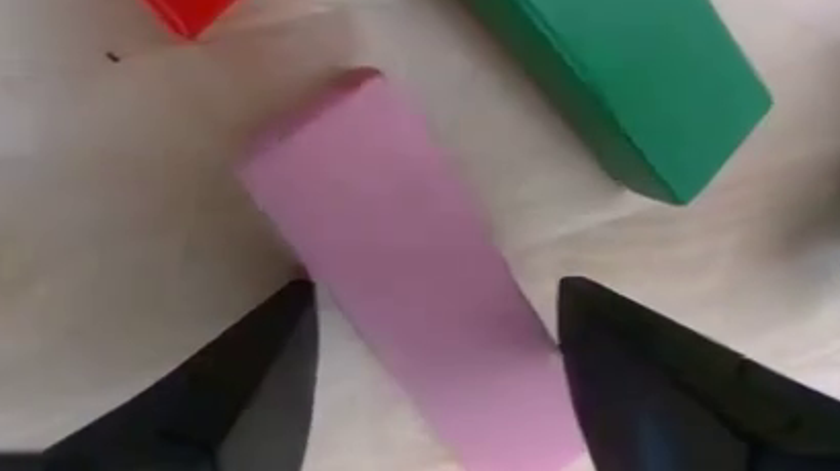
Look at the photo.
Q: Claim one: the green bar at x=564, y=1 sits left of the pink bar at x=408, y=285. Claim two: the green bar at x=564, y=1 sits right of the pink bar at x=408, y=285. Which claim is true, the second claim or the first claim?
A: The second claim.
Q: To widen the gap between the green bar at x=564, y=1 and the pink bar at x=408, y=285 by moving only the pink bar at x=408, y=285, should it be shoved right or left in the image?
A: Left.
